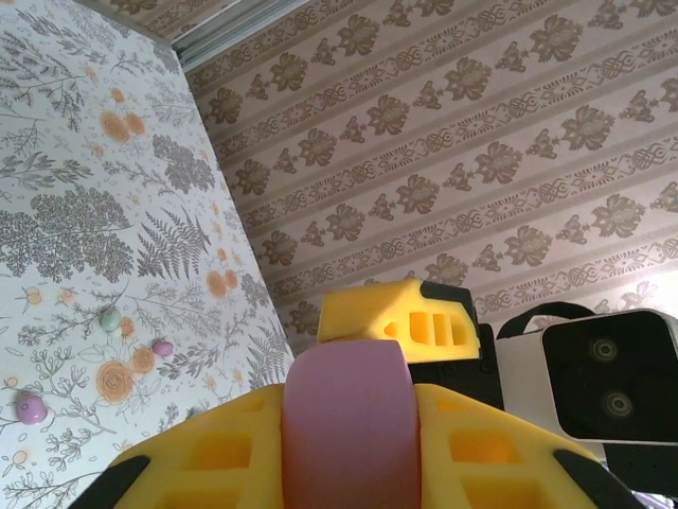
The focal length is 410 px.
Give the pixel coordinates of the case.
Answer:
[346, 435]

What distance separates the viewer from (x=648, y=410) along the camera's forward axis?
13.2 centimetres

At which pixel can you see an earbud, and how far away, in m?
[162,347], 0.444 m

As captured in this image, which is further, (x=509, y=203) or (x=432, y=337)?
(x=509, y=203)

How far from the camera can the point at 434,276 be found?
70.6cm

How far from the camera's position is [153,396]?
425mm

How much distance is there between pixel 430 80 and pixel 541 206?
0.882 ft

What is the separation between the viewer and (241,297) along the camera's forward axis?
63.4cm

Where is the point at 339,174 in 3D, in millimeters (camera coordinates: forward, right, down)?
(723, -5, -141)

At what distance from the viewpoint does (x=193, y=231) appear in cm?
58.0

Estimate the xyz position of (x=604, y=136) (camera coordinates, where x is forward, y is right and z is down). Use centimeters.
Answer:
(61.3, 39.2, -17.8)

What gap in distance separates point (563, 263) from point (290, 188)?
0.47 meters

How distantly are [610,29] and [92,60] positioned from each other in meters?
0.71

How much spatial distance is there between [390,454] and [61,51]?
0.58 metres

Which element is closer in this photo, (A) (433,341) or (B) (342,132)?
(A) (433,341)

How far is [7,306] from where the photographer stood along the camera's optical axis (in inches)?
12.84

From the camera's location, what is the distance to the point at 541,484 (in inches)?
2.43

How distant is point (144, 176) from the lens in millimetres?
524

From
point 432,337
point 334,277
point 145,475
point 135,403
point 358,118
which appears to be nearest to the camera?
point 145,475
